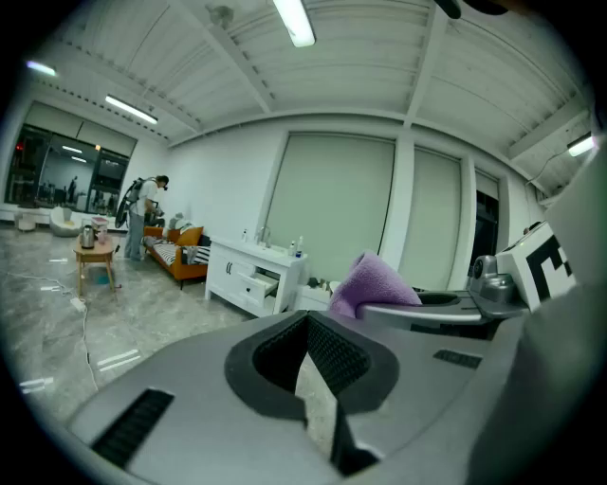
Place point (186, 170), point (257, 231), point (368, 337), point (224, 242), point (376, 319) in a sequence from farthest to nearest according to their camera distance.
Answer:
point (186, 170)
point (257, 231)
point (224, 242)
point (376, 319)
point (368, 337)

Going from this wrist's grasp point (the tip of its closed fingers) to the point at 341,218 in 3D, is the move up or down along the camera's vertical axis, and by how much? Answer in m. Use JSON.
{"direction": "up", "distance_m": 0.327}

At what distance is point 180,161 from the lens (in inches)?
101.86

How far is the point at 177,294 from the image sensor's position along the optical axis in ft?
4.384

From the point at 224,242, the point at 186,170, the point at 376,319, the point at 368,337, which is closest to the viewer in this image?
the point at 368,337

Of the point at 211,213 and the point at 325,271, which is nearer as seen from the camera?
the point at 325,271

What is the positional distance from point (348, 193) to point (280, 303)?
4.813ft

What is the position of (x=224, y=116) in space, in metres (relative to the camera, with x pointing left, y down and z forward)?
(1.514, -2.314, 1.962)

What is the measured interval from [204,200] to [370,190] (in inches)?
104.21

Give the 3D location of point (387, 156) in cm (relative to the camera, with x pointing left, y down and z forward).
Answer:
(-107.6, -110.5, 157.8)

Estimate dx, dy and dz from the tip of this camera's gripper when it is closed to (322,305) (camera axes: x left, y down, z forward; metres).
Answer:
(-0.192, 0.694, 1.445)

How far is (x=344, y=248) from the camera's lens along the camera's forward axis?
1700mm

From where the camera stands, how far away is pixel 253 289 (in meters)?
1.052

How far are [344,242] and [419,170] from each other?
4.547ft

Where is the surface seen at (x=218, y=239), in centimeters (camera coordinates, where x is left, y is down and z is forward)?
(92.0, -1.5, 138.5)

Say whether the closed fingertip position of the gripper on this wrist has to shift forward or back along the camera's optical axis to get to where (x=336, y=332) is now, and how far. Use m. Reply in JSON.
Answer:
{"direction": "back", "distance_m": 0.040}

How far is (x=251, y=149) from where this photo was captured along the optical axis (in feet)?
6.428

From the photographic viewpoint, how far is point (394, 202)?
1.405 metres

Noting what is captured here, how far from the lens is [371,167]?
163.3 cm

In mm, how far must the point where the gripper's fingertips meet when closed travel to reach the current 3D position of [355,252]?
1668

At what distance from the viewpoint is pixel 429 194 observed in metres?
1.406

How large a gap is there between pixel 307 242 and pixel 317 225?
248mm

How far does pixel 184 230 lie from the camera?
2013mm

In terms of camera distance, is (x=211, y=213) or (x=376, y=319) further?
(x=211, y=213)

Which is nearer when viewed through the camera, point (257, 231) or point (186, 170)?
point (257, 231)

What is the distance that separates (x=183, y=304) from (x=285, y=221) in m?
1.599

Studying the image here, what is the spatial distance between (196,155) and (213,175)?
1.025 m
